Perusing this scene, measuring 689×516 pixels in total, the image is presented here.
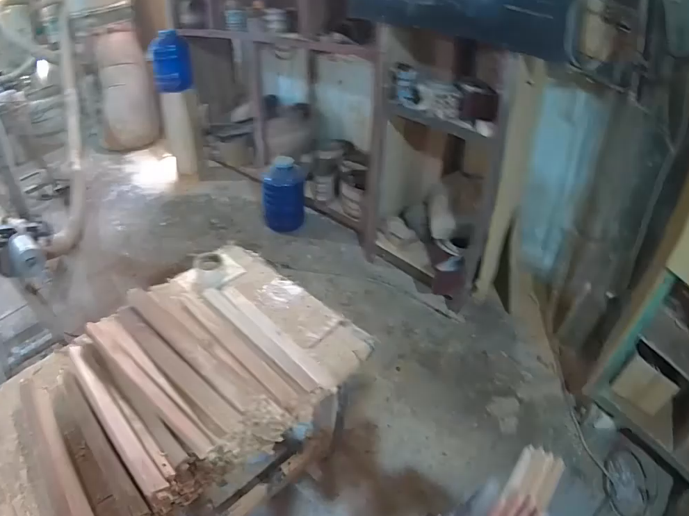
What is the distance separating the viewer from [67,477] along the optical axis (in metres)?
0.645

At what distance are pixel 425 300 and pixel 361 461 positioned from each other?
2.911 ft

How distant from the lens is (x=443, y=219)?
220.1 cm

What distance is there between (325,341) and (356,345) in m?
0.081

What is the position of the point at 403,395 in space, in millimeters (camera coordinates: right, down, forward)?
(274, 583, 1791)

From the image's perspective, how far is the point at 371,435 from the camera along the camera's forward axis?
5.312ft

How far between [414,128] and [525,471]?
1.811 metres

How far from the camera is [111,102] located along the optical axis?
3163 mm

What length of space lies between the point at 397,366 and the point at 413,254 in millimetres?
666

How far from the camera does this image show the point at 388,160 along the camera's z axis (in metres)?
2.219

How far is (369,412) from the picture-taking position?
5.558 ft

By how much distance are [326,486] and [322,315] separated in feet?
2.474

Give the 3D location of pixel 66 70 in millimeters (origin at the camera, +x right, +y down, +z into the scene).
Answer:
(-2422, -1838, 3081)

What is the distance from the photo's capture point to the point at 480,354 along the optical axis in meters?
1.947

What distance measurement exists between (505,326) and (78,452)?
6.463 ft

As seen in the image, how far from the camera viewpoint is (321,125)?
9.108ft

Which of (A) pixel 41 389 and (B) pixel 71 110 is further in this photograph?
(B) pixel 71 110

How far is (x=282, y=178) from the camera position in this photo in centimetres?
238.9

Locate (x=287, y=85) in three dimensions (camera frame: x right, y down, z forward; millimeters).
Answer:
(-352, -1220, 2842)
